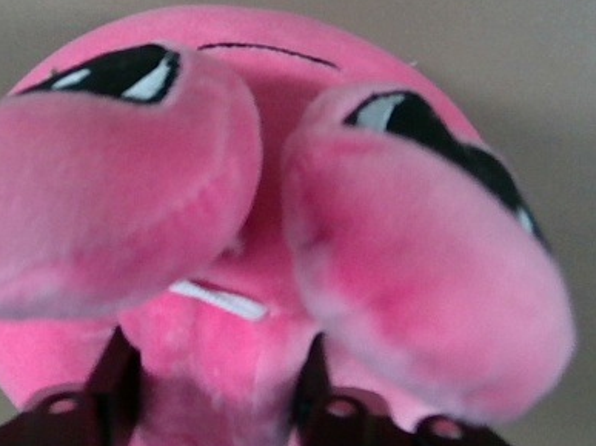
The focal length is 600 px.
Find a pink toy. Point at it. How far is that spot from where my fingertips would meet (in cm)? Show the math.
Where the fingertips would meet: pixel (221, 362), depth ≈ 16.4 cm
Pink toy: pixel (220, 182), depth ≈ 11.9 cm
Ahead = object depth - fingertip depth = 11.9 - 16.4 = -4.5 cm
Right of the fingertips ≈ 0.3 cm
Down from the fingertips ≈ -5.2 cm
Total distance = √(ahead² + right² + down²) = √((-4.5)² + 0.3² + (-5.2)²) = 6.9 cm
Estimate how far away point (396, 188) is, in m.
0.13
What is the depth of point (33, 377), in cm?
17.1
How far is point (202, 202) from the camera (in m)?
0.12
